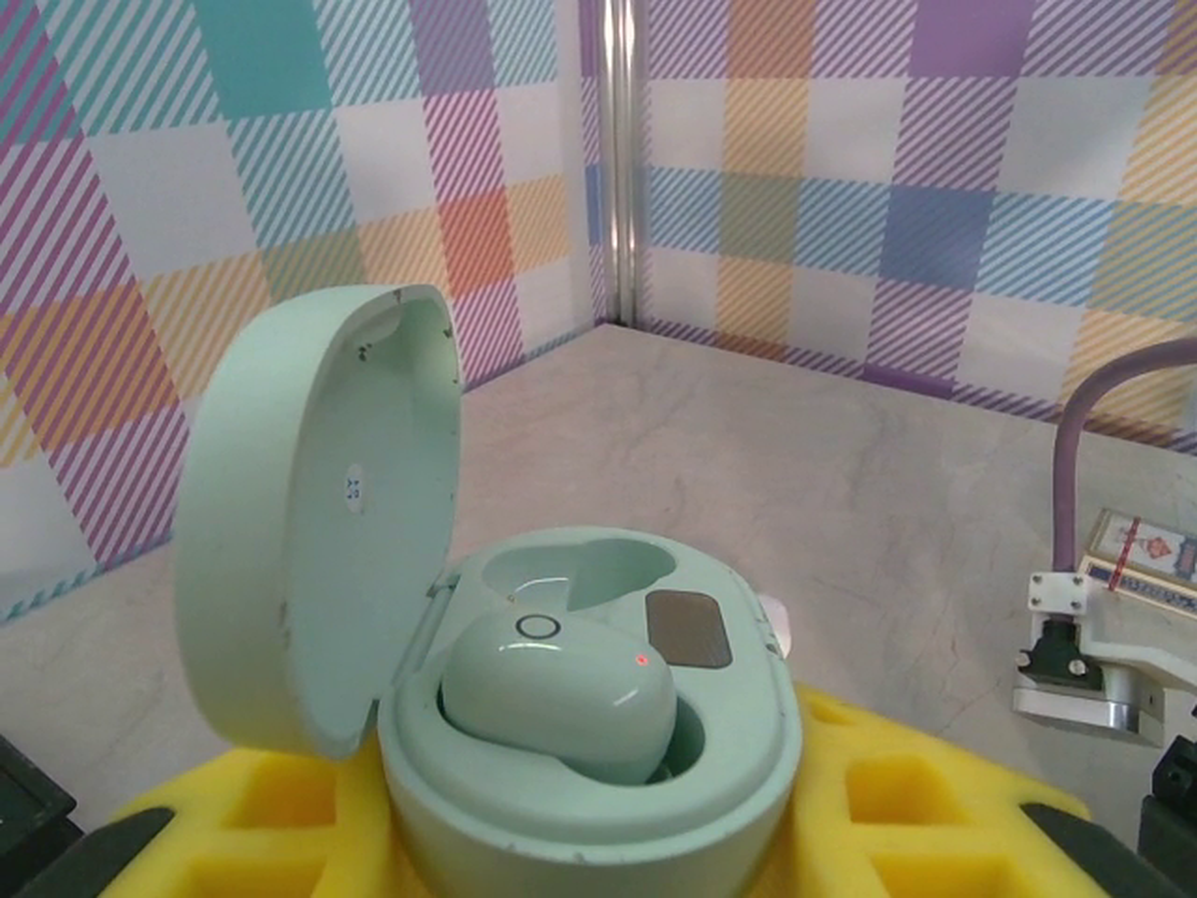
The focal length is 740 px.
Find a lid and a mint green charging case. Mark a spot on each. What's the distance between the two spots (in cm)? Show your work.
Lid: at (318, 476), depth ≈ 6.9 cm
Mint green charging case: at (322, 608), depth ≈ 6.6 cm
Difference across the image ≈ 1.2 cm
Depth difference = 6.9 − 6.6 = 0.3 cm
Straight-line distance = √(difference across the image² + depth difference²) = √(1.2² + 0.3²) = 1.2 cm
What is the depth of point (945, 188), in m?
0.646
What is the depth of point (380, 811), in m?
0.061
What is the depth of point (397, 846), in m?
0.061
